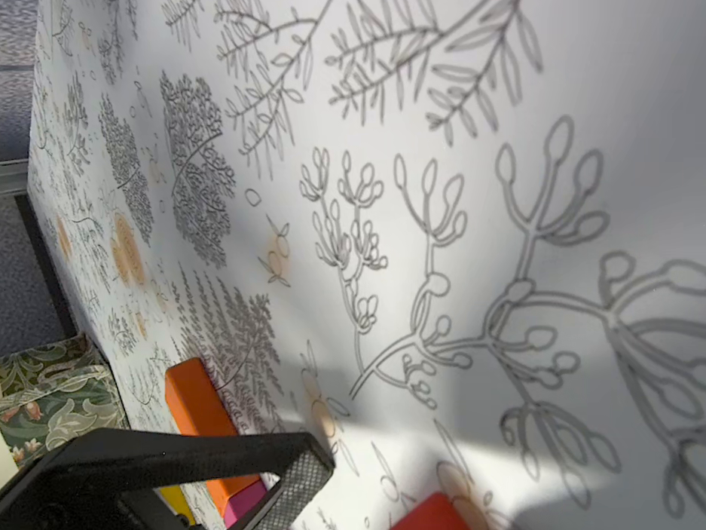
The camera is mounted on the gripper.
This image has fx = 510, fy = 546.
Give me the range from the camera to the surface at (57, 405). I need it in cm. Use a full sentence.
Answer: The camera sees the surface at (57, 405) at a depth of 51.8 centimetres.
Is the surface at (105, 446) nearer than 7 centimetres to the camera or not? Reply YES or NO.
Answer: NO
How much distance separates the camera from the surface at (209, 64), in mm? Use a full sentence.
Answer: The camera is separated from the surface at (209, 64) by 140 millimetres.
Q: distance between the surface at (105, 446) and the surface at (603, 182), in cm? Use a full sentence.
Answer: From the surface at (105, 446) to the surface at (603, 182) it is 15.7 centimetres.
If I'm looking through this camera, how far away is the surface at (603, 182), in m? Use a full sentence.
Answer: From where the picture was taken, the surface at (603, 182) is about 0.058 metres away.
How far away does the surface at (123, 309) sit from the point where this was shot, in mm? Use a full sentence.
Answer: The range from the camera to the surface at (123, 309) is 359 millimetres.
